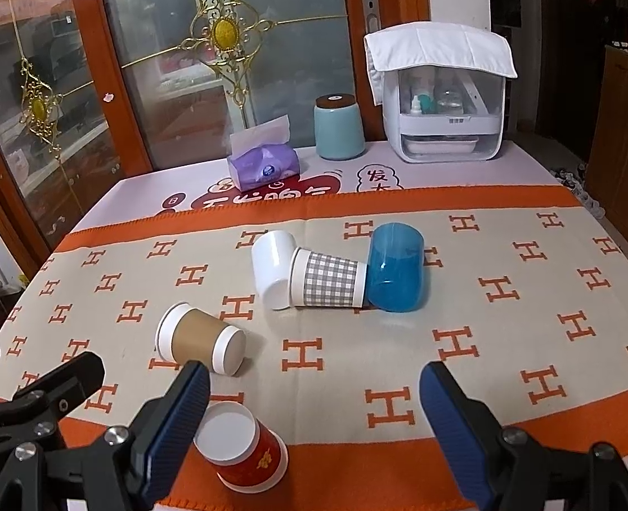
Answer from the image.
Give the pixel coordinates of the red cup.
<246, 455>
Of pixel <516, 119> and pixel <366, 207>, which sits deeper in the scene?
pixel <516, 119>
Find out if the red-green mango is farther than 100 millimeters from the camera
I can't tell, because I don't see any red-green mango.
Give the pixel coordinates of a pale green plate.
There isn't a pale green plate in this view.
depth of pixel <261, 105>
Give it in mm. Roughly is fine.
826 millimeters
